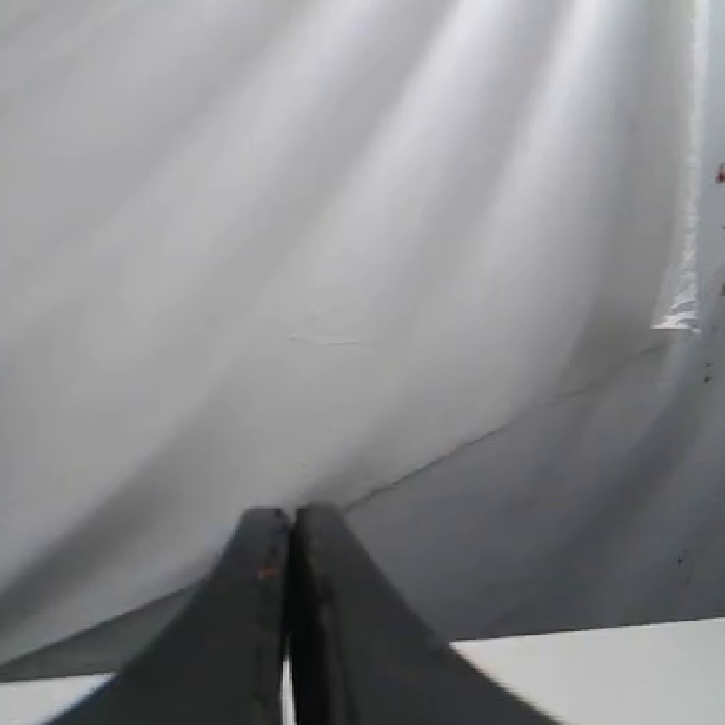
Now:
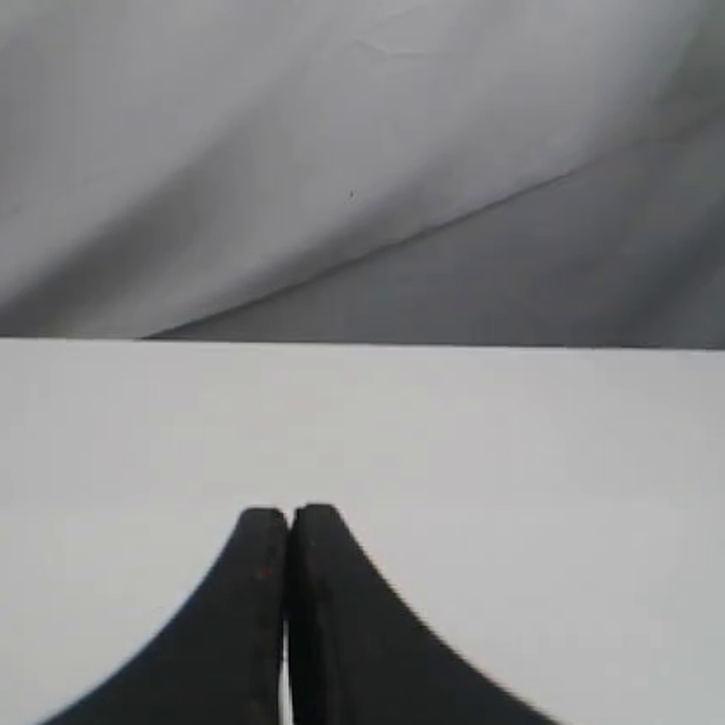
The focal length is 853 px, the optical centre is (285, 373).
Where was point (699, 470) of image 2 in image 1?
out of view
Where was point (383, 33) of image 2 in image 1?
[316, 331]
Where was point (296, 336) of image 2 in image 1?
hidden
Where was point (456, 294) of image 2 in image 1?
[410, 541]
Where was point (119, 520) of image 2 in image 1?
out of view
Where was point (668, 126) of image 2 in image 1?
[584, 378]
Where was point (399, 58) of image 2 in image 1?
[333, 349]
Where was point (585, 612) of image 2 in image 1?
out of view
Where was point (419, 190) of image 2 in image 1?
[365, 455]
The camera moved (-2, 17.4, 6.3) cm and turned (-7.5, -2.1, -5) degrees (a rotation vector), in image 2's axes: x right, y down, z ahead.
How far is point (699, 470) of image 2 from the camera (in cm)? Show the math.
In image 1: out of view, so can't triangulate
Estimated depth ≈ 56.6 cm
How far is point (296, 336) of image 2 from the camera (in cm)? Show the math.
In image 1: hidden, so can't triangulate
Estimated depth ≈ 100.1 cm
